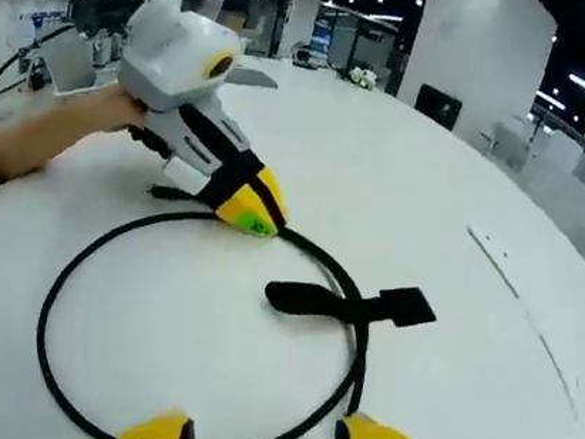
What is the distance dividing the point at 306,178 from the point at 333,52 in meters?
6.48

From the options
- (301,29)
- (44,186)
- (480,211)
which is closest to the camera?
(44,186)

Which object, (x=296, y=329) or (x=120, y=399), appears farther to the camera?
(x=296, y=329)

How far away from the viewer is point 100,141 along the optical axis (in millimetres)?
327

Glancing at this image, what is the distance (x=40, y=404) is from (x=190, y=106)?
0.23 meters

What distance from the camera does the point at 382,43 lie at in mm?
4896

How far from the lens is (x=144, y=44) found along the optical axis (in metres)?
0.16

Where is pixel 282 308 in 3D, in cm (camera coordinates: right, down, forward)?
(-0.6, 5.4, 17.7)

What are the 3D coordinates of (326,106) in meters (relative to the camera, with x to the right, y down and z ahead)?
(0.087, -0.280, 0.698)

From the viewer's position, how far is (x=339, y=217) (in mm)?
291

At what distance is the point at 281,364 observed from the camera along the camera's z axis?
0.15 meters

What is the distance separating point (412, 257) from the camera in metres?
0.27

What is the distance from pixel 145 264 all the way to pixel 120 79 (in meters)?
0.14

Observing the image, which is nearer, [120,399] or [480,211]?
[120,399]

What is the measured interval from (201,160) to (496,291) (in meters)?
0.32

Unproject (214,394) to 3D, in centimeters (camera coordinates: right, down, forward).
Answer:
(-3.8, 8.7, 12.8)

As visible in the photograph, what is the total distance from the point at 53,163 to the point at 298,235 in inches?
11.75

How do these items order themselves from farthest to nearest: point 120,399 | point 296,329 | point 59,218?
point 59,218
point 296,329
point 120,399

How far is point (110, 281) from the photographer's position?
0.17 m

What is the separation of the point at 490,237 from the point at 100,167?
19.73 inches

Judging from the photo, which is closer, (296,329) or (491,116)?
(296,329)

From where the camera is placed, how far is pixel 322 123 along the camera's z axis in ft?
1.81

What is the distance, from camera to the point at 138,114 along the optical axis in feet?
0.66
